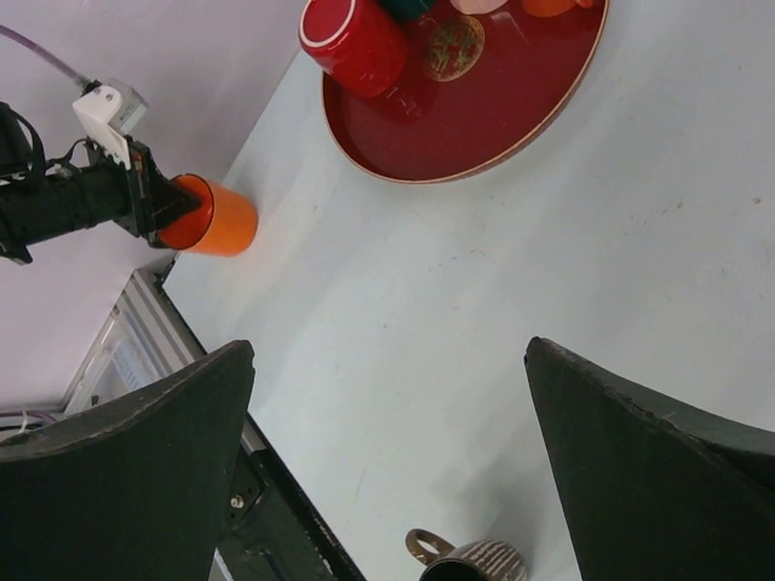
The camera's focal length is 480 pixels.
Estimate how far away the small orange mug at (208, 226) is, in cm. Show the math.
Actual size ≈ 8.3 cm
Edge pixels: (202, 253), (219, 184)
Size in the image = √((219 − 202)² + (253 − 184)²) = 71 px
Depth = focal length × actual size / size in the image = 480 × 8.3 / 71 = 56.1 cm
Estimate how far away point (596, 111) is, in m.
0.397
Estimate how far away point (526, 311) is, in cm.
40.4
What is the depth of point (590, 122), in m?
0.398
